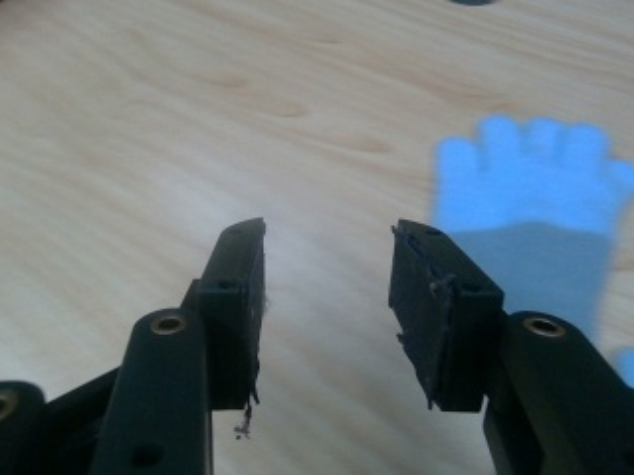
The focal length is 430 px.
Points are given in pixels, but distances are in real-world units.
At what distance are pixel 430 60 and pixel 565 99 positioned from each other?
0.076 metres

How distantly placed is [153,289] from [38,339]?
4.8 cm

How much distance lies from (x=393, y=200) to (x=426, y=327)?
0.127 metres

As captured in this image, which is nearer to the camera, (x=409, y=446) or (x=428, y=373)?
(x=428, y=373)

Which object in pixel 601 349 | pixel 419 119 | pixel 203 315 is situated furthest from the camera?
pixel 419 119

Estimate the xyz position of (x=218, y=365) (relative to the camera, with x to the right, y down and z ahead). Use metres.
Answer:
(-0.018, 0.023, 0.075)

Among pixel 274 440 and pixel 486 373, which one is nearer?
pixel 486 373

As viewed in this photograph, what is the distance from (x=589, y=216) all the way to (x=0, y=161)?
280 millimetres

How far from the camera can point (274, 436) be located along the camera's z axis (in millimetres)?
150

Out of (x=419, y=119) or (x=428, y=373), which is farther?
(x=419, y=119)

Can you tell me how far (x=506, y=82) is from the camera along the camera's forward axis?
24.9 centimetres

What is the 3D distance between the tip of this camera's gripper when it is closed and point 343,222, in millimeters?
86

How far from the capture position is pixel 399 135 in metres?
0.226

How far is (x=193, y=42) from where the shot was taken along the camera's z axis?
265mm

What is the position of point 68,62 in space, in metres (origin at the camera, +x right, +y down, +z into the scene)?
(-0.153, -0.108, 0.253)

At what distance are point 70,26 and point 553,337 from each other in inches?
12.80

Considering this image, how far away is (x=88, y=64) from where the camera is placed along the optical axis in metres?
0.253

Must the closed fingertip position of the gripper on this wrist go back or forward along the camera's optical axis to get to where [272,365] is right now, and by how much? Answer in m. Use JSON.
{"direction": "forward", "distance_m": 0.050}

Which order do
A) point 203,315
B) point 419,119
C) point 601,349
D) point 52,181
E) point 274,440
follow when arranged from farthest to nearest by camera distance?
point 419,119, point 52,181, point 601,349, point 274,440, point 203,315

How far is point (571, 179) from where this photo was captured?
0.198 meters

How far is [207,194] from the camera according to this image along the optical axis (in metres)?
0.203

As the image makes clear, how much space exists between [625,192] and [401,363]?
0.421ft

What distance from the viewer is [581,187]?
0.642 feet

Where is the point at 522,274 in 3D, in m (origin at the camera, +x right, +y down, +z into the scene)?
(0.077, 0.014, 0.169)

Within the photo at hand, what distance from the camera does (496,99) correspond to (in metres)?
0.241

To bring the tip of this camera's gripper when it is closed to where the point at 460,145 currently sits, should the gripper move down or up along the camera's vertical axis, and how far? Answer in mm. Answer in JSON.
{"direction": "up", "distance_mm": 52}

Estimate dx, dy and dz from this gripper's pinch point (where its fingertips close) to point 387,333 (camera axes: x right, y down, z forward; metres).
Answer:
(0.026, 0.031, 0.058)
